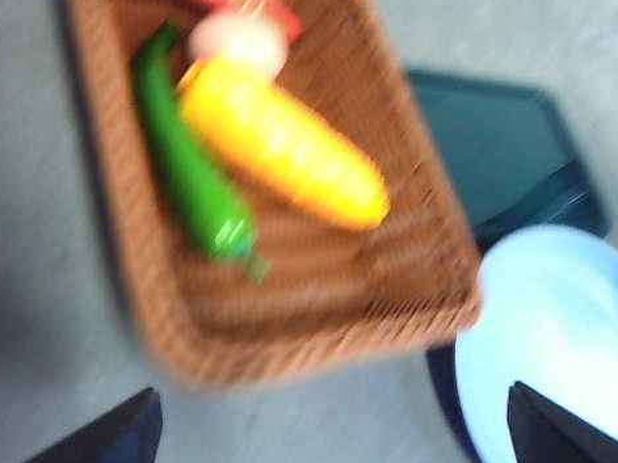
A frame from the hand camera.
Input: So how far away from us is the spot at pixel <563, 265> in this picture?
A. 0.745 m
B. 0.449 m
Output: B
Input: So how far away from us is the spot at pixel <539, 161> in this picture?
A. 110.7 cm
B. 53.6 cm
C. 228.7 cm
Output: B
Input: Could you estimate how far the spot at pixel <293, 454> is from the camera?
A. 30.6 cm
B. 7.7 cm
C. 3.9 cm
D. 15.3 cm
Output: A
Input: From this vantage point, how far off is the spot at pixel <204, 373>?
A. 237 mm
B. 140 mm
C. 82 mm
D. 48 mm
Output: A
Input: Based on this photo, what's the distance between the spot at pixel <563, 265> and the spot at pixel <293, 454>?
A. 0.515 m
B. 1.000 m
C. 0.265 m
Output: C
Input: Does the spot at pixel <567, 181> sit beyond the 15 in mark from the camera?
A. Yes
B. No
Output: A
